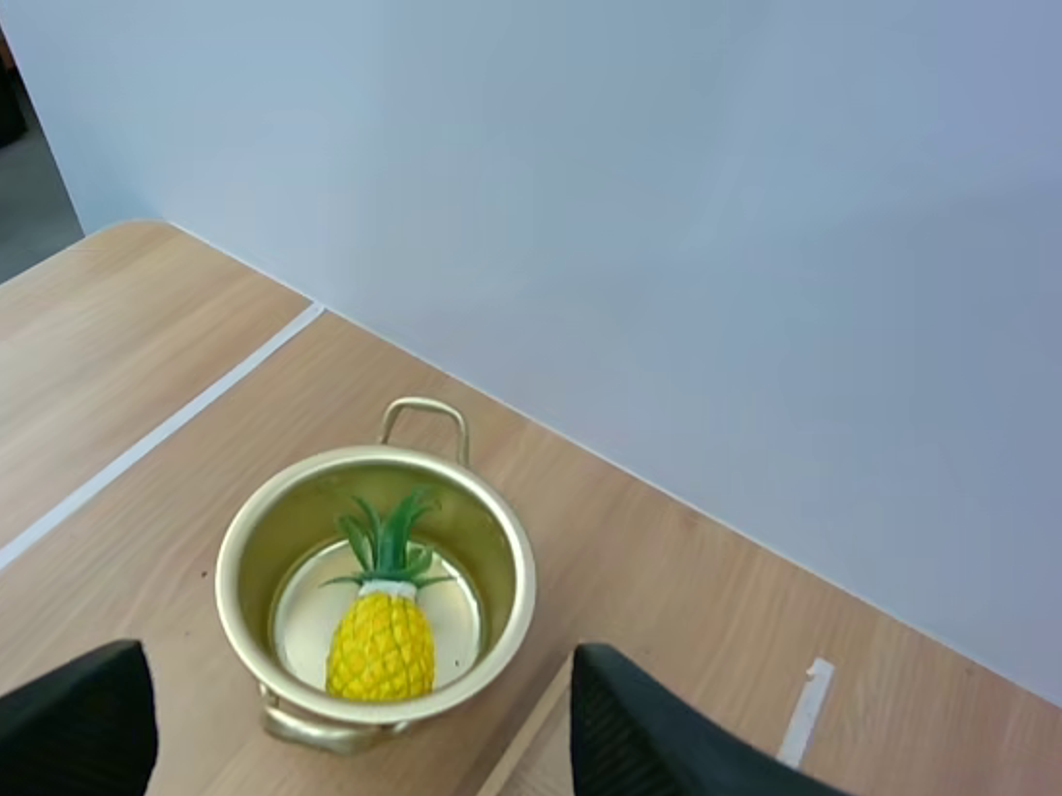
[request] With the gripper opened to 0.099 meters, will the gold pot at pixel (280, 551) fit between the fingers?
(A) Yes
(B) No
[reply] (B) No
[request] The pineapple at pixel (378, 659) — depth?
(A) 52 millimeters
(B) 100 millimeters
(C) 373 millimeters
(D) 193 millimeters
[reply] (C) 373 millimeters
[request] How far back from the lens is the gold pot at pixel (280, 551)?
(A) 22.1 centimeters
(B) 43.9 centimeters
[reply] (B) 43.9 centimeters
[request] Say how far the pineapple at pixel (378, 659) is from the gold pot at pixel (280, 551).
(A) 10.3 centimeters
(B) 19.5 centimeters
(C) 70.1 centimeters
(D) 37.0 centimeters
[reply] (A) 10.3 centimeters
